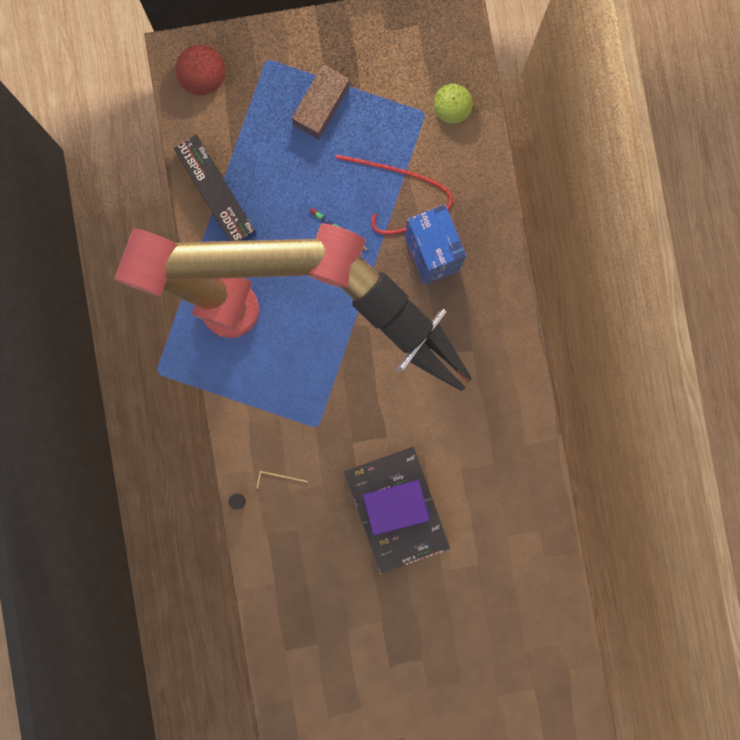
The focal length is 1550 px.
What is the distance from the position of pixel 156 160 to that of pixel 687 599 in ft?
5.078

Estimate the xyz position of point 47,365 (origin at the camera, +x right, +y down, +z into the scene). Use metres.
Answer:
(-0.583, -0.009, 2.798)

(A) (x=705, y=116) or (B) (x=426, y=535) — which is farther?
(A) (x=705, y=116)

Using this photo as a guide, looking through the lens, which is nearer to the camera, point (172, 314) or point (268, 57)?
point (268, 57)

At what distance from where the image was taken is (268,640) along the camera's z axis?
256.5cm

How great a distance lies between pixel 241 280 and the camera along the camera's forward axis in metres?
2.414

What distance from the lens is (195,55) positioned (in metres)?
2.560

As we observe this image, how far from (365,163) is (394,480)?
53.7 cm

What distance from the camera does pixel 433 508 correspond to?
2.555 meters

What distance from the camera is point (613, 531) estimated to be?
3193mm

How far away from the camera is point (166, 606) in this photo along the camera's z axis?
3319mm

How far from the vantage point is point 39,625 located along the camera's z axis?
2.380 meters

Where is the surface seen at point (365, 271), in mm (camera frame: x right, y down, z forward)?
(-6, -150, 2356)

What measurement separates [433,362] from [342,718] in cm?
62.5

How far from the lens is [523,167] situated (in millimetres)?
3392

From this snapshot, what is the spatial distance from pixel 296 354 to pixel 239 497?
258 millimetres
